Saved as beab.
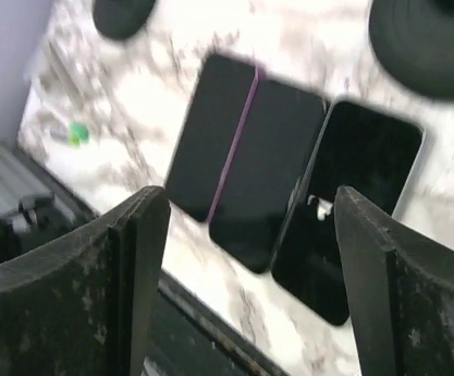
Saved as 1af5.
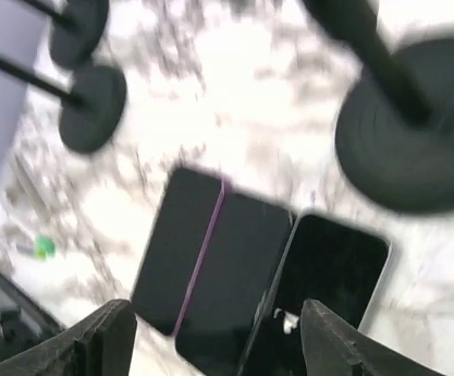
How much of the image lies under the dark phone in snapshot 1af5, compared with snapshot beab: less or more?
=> Less.
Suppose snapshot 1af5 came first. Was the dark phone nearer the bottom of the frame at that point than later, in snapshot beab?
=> Yes.
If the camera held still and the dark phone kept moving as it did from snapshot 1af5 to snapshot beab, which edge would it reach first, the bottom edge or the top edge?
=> The top edge.
